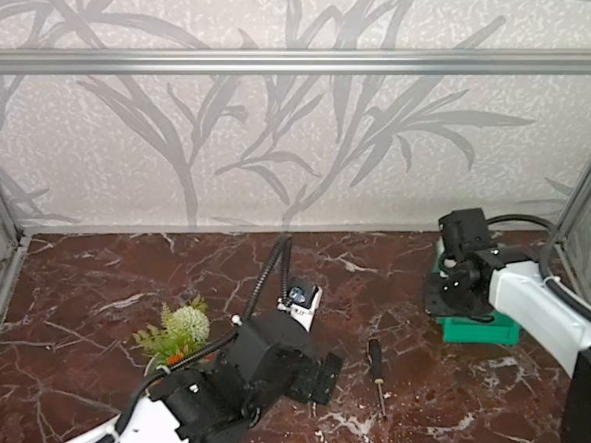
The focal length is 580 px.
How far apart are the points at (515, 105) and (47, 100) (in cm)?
84.8
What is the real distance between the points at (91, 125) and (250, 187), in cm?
33.2
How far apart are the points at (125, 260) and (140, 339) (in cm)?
31.5
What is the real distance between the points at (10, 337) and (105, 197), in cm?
34.2
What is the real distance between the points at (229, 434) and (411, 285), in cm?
69.0
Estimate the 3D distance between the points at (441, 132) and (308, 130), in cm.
25.5
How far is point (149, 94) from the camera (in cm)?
103.1
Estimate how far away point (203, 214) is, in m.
1.252
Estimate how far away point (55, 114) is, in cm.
106.0
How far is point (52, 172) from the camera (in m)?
1.161
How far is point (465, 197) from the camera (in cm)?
123.0
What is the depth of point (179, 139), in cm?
111.0
